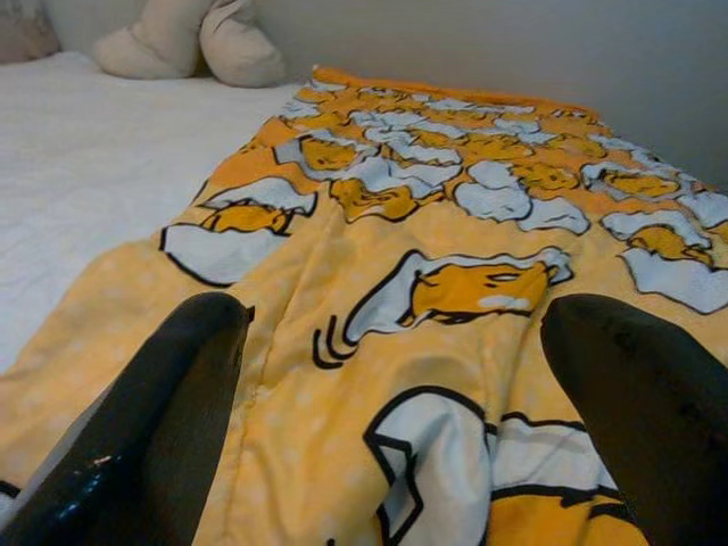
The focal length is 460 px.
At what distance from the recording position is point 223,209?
0.52 metres

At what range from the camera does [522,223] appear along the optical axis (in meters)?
0.57

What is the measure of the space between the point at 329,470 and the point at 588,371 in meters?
0.21

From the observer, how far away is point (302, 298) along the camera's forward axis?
36.0cm

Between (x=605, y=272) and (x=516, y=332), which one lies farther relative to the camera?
(x=605, y=272)

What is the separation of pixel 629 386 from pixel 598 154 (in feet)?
3.06

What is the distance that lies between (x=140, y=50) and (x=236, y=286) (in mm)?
1067

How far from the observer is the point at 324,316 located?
0.35 m

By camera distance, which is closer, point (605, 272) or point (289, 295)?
point (289, 295)

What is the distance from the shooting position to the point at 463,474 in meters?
0.27

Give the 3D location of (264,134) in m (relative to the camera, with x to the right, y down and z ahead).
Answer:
(-0.173, -0.233, 0.796)

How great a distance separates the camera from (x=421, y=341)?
324 millimetres

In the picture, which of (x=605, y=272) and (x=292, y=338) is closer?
(x=292, y=338)

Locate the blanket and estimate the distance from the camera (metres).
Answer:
[456,283], 0.425 metres

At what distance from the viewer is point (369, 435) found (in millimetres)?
267

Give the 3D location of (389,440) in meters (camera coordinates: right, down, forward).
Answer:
(0.015, 0.099, 0.265)

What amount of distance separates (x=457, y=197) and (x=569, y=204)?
15.8 cm

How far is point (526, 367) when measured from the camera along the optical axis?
0.34 metres
